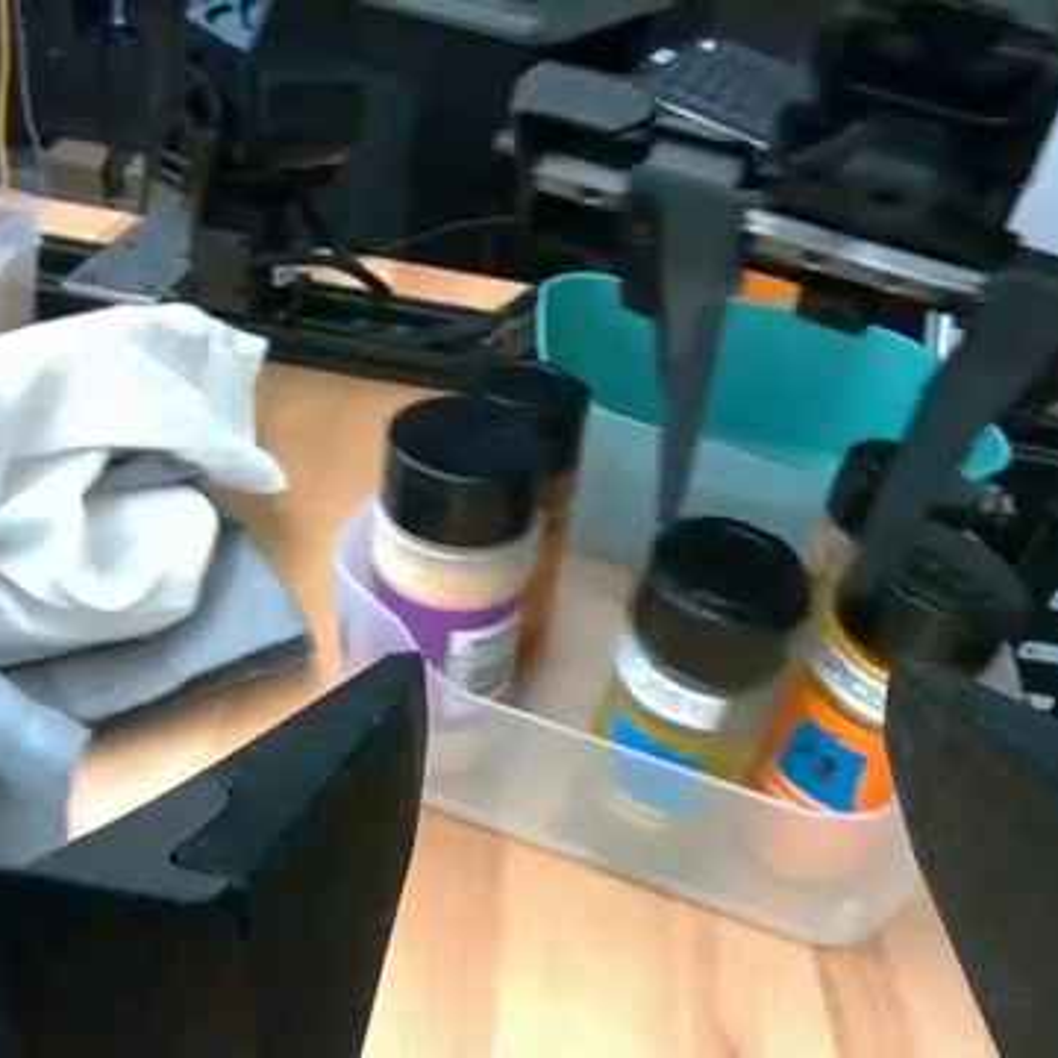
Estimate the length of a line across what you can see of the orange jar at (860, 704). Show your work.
Real size ≈ 10.1 cm
Endpoints: (761, 850), (973, 539)
Size in pixels = sqrt((973 - 761)^2 + (850 - 539)^2) = 376 px
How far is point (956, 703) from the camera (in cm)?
9.0
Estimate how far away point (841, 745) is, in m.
0.259
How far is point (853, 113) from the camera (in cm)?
21.9
